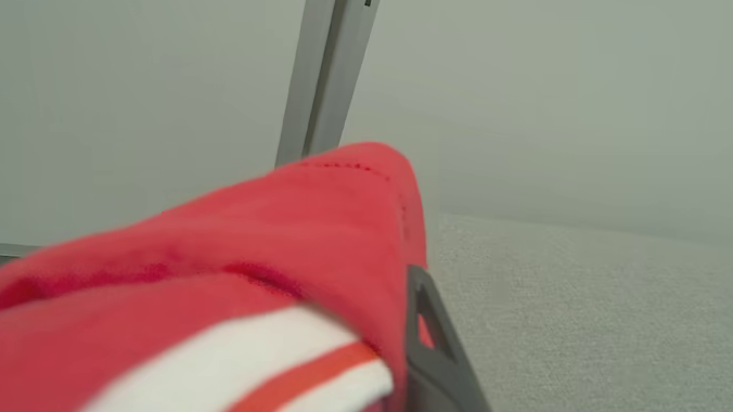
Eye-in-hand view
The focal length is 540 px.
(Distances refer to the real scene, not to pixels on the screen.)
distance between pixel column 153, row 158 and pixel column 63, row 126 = 0.11 metres
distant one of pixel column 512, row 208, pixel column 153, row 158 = pixel column 512, row 208
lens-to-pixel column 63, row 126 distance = 0.65 metres
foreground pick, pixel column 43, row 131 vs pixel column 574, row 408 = pixel column 574, row 408
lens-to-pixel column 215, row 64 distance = 0.65 metres
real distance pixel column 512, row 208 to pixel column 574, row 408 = 0.56 metres
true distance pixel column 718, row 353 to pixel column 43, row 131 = 0.73 metres
